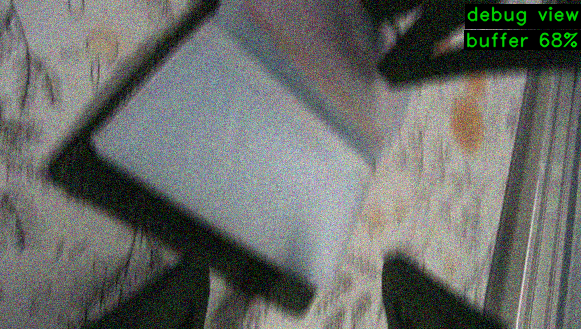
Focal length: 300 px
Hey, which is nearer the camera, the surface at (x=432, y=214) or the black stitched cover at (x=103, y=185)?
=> The black stitched cover at (x=103, y=185) is closest.
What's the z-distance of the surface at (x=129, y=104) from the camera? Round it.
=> Close to 9 cm.
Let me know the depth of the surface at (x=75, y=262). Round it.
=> I'd estimate 9 cm.
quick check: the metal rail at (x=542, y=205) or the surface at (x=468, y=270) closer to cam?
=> the surface at (x=468, y=270)
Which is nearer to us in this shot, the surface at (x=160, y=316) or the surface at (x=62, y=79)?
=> Closer: the surface at (x=160, y=316)
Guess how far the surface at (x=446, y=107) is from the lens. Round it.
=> 19 cm from the camera.
